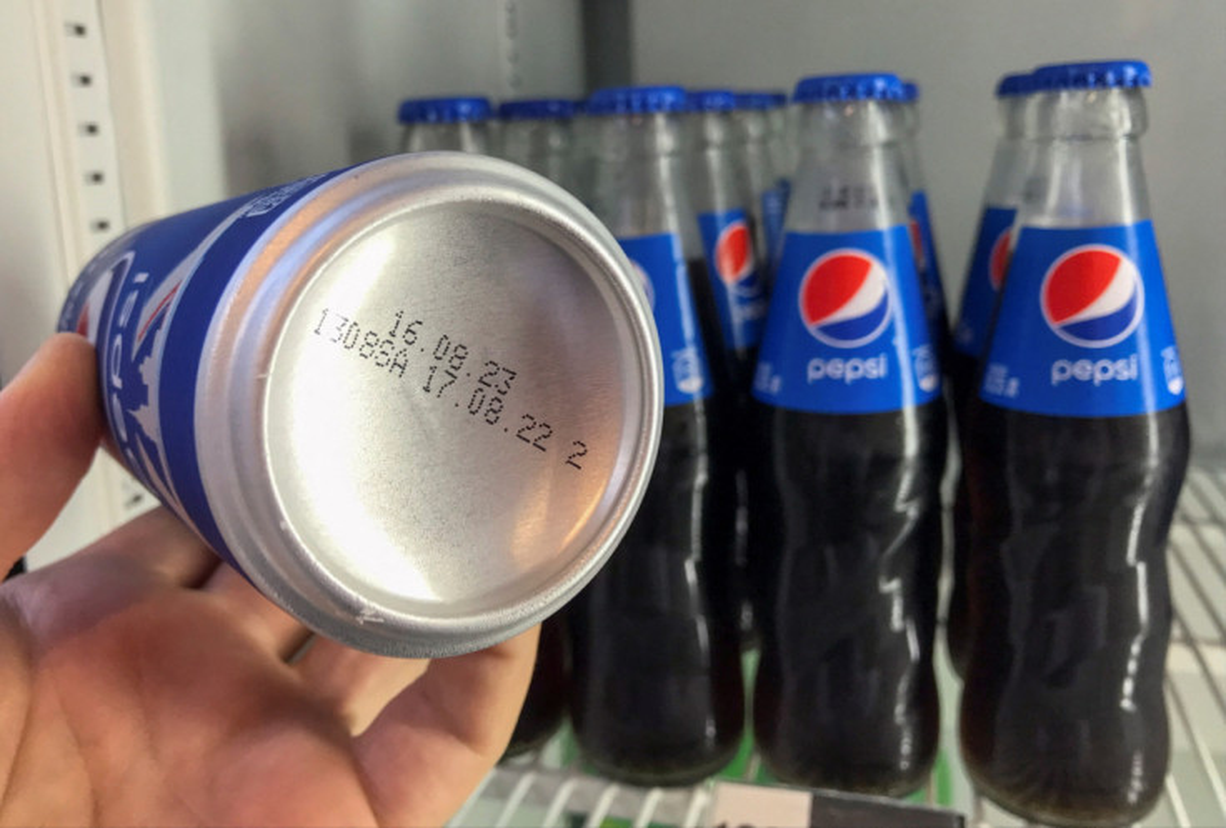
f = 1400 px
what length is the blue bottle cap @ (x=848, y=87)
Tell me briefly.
Along its longest axis, the blue bottle cap @ (x=848, y=87) measures 3.1 cm.
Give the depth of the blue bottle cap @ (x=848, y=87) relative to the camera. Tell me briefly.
From the viewpoint of this photo, the blue bottle cap @ (x=848, y=87) is 40.0 cm away.
